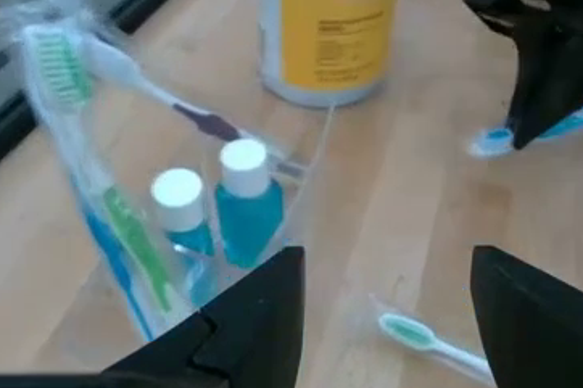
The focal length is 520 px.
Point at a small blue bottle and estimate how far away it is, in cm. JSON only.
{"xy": [248, 192], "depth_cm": 25.3}
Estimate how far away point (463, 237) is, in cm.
34.0
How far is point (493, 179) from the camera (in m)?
0.375
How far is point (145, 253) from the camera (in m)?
0.215
